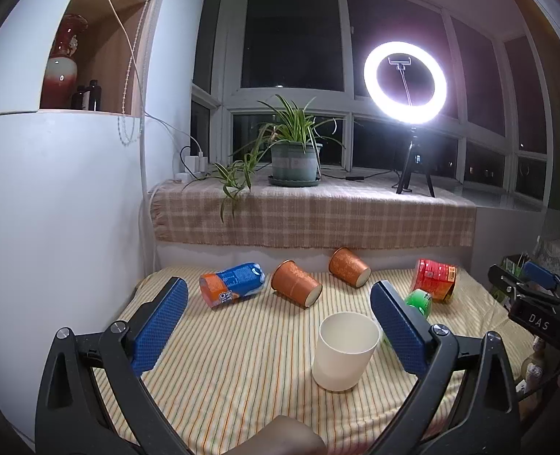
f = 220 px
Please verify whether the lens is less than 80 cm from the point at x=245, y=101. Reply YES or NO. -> NO
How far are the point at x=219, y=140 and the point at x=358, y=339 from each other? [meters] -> approx. 1.142 m
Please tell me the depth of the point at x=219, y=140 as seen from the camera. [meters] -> approx. 1.116 m
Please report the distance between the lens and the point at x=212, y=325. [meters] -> approx. 0.358 m
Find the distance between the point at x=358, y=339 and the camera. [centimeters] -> approx. 25.8 cm
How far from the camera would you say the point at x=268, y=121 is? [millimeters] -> approx. 1176 mm
